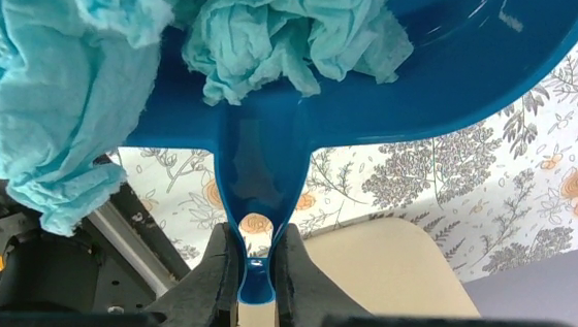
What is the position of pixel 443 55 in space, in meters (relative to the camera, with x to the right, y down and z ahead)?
(0.034, -0.024, 0.101)

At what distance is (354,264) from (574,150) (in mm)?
199

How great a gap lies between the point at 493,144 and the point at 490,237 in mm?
124

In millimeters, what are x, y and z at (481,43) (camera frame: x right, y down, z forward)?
(40, -25, 96)

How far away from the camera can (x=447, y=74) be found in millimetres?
98

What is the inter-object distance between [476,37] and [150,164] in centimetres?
24.0

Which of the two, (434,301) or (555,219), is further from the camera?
(555,219)

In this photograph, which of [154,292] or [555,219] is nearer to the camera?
[154,292]

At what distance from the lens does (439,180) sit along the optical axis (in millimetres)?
361

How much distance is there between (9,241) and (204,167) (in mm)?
146

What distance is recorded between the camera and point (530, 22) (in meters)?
0.087

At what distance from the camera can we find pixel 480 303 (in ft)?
1.687

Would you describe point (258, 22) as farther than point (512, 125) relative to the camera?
No

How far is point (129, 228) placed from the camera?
0.341 metres

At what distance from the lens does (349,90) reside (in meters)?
0.101

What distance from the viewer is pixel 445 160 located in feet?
1.142

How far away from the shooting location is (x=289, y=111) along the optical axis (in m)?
0.099
